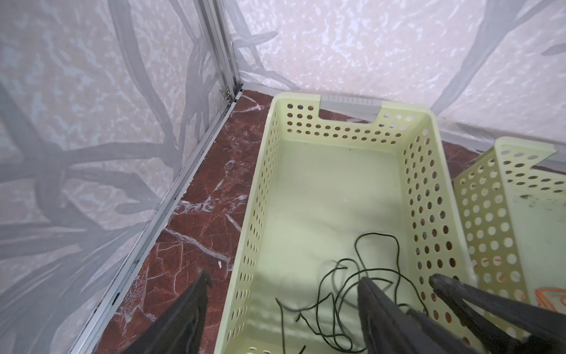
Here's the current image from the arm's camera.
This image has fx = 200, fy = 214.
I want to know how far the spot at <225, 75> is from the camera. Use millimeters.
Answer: Roughly 390mm from the viewpoint.
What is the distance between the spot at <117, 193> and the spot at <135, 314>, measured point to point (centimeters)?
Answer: ~14.7cm
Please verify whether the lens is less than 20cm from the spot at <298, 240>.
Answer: no
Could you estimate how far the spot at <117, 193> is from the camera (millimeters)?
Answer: 273mm or so.
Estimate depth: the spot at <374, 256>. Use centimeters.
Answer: The camera is 26.1cm from the spot at <374, 256>.
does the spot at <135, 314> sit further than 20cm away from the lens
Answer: yes
